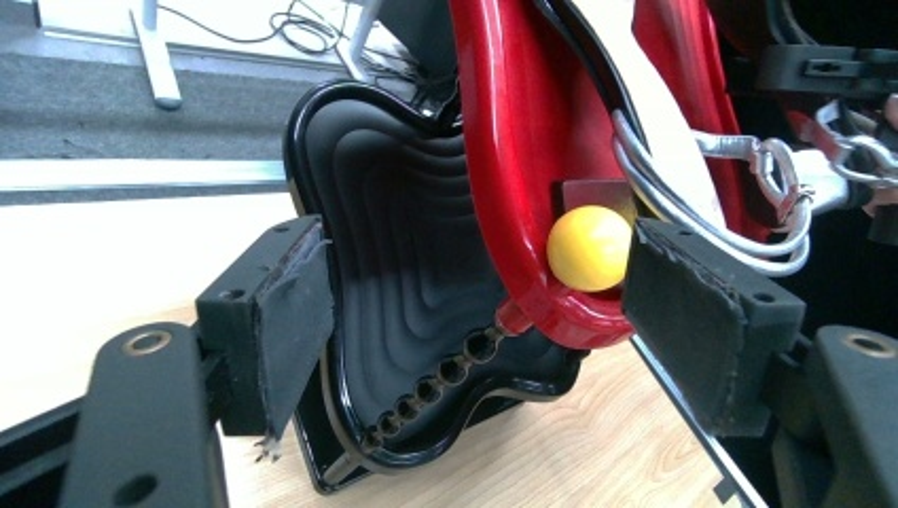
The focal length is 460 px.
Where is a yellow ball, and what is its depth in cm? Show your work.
Position in the image: (587, 248)
Endpoints: (581, 288), (595, 207)
Size in the image = sqrt((595 - 581)^2 + (288 - 207)^2) = 82 px
Real size ≈ 3.0 cm
Distance from the camera = focal length * real size / size in the image = 460 * 3.0 / 82 = 16.8 cm
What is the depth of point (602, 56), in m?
0.184
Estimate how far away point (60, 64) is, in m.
1.265
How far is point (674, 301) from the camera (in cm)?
8.9
